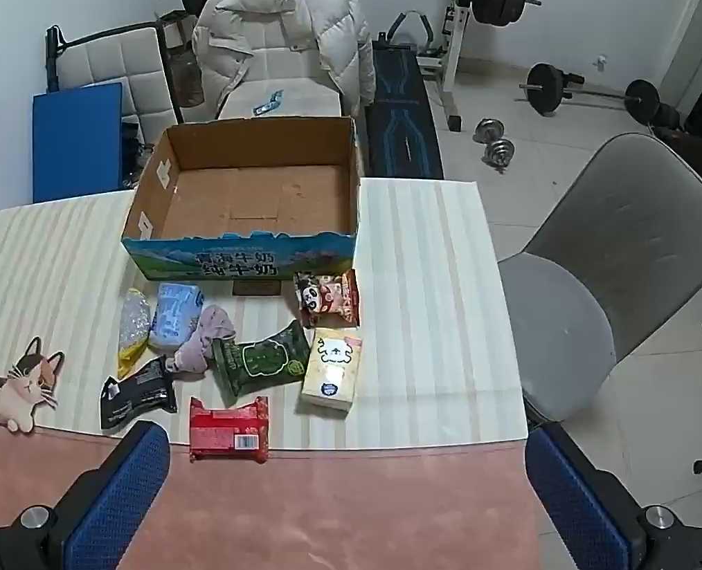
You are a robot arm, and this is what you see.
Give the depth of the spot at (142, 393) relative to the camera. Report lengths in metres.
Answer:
~0.518 metres
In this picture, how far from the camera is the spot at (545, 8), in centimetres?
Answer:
~179.5 centimetres
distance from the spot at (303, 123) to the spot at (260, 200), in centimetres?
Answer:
~15.2 centimetres
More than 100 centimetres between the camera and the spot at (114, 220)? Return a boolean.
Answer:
false
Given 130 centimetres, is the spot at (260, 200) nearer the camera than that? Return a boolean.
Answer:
true
